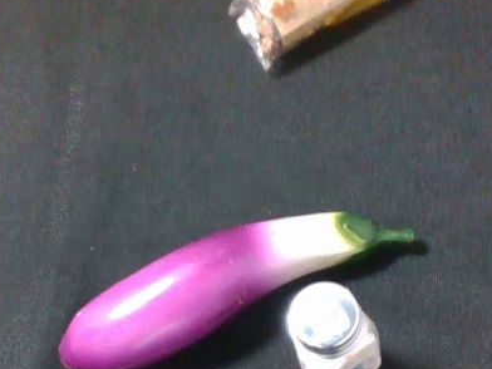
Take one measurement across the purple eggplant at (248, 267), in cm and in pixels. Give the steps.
Actual size ~ 17.7 cm
Edges: (61, 357), (355, 216)
Size in the image = sqrt((355 - 61)**2 + (357 - 216)**2) = 326 px
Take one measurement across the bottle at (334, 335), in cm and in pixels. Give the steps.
Actual size ~ 3.5 cm
Edges: (297, 354), (368, 319)
Size in the image = sqrt((368 - 297)**2 + (354 - 319)**2) = 79 px
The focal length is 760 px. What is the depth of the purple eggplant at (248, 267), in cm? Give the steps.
Distance from the camera = focal length * actual size / size in the image = 760 * 17.7 / 326 = 41.3 cm
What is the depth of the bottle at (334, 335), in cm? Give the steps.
Distance from the camera = focal length * actual size / size in the image = 760 * 3.5 / 79 = 33.7 cm
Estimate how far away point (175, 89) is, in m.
0.496
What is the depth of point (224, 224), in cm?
45.3
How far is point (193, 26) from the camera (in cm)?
51.0
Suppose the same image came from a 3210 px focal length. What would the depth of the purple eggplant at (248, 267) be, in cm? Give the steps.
Distance from the camera = focal length * actual size / size in the image = 3210 * 17.7 / 326 = 174.3 cm
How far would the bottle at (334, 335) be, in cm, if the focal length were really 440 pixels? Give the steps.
Distance from the camera = focal length * actual size / size in the image = 440 * 3.5 / 79 = 19.5 cm
